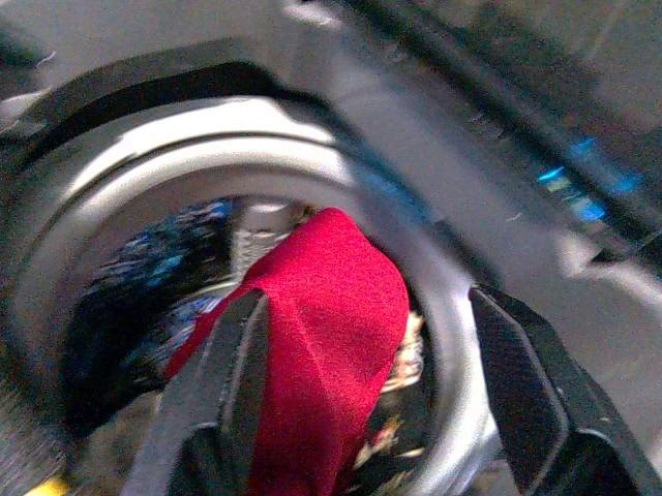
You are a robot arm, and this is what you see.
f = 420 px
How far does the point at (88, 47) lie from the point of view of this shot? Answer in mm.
272 millimetres.
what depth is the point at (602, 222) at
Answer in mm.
219 millimetres.
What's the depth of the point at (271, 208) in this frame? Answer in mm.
459 millimetres.
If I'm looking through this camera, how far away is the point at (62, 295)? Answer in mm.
368 millimetres.
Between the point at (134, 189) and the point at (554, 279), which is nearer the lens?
The point at (554, 279).
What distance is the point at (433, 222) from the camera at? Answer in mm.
370 millimetres.
